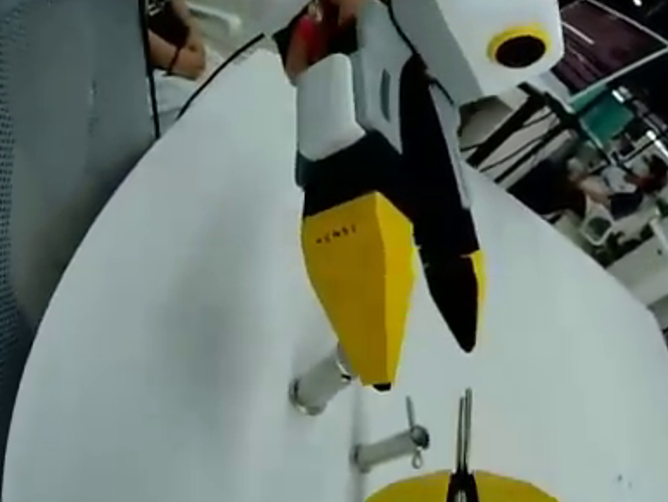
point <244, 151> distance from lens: 32.6 cm
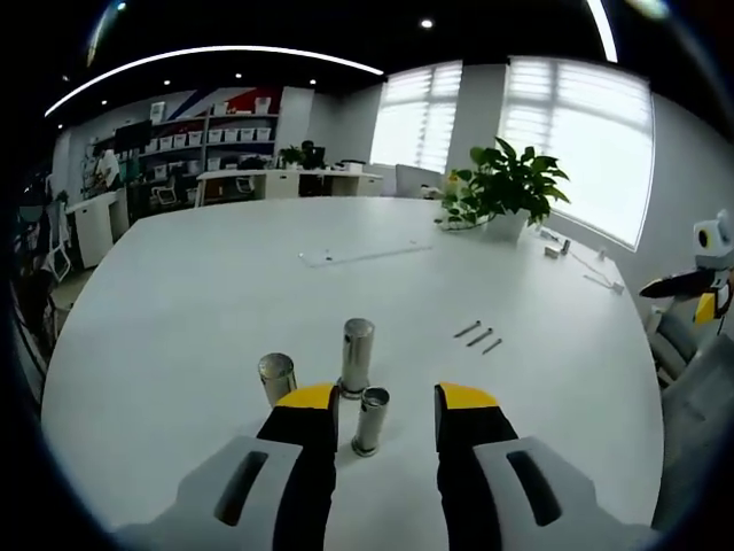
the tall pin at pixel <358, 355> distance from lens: 15.4 cm
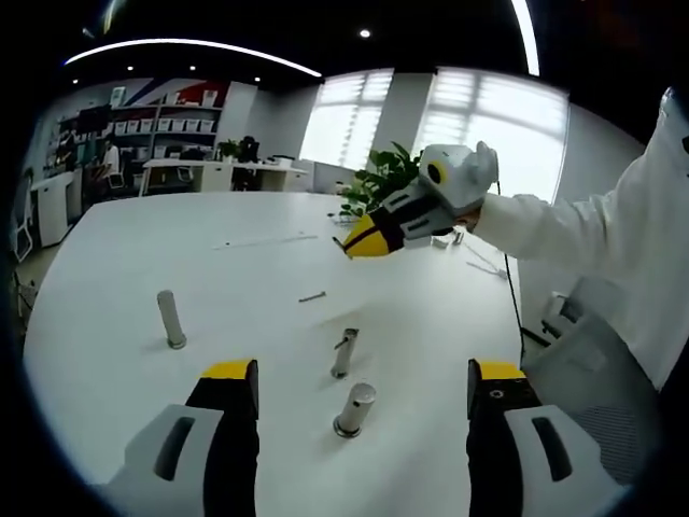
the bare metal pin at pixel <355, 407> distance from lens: 14.3 cm
